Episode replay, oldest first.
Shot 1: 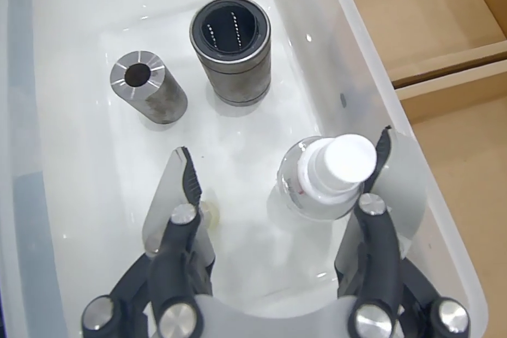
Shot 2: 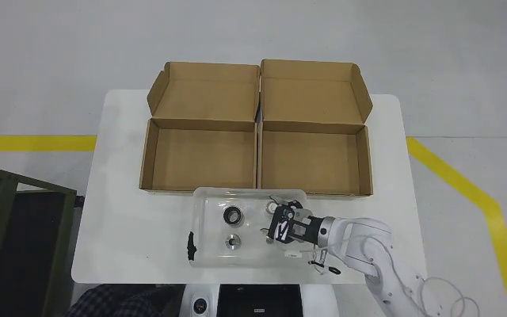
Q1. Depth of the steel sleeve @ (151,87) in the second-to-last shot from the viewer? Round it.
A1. ~17 cm

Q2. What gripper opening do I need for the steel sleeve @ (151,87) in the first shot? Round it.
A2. ~4 cm

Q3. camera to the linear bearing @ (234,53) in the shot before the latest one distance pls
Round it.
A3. ~16 cm

